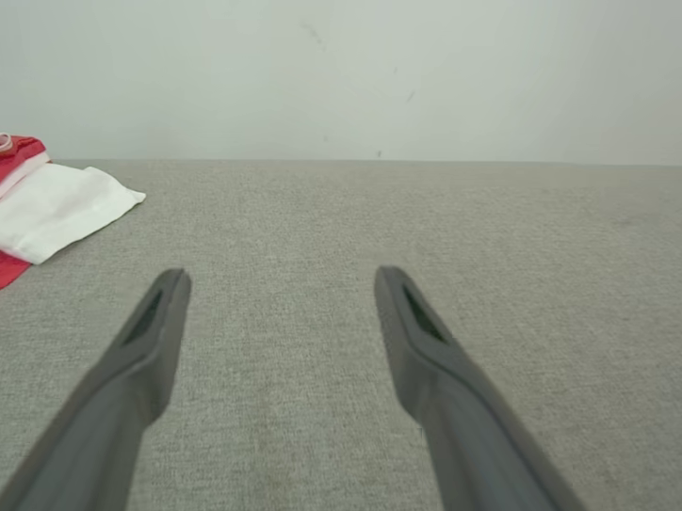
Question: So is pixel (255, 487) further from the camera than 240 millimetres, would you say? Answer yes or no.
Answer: No

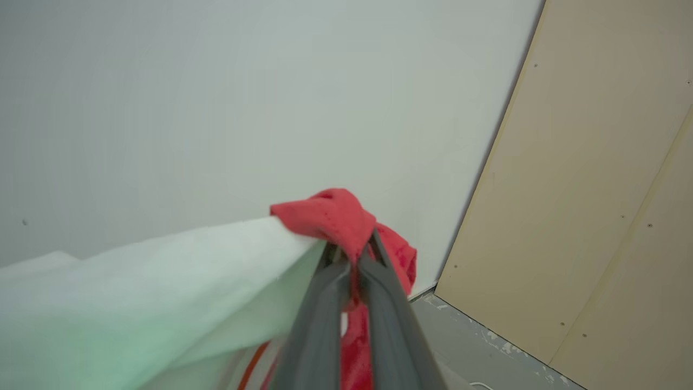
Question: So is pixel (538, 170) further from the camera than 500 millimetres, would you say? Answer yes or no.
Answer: Yes

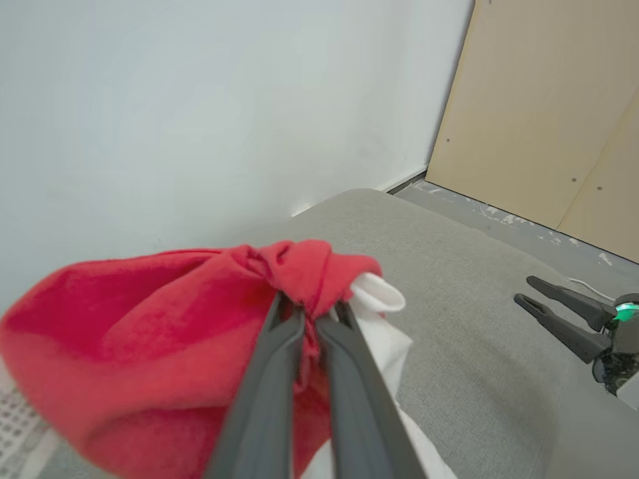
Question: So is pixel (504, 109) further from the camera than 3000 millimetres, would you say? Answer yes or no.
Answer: No

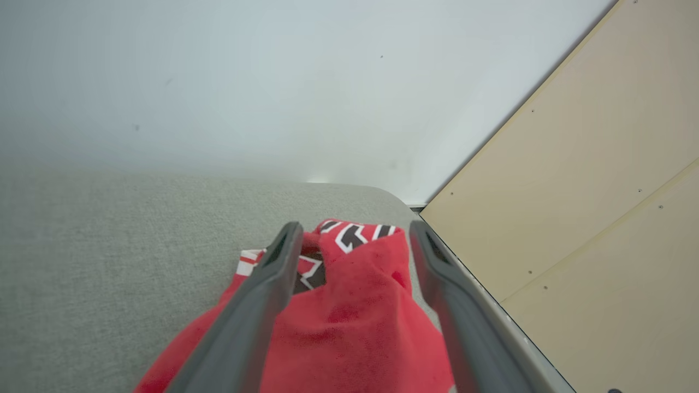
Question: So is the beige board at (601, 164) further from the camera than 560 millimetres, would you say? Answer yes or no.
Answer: Yes

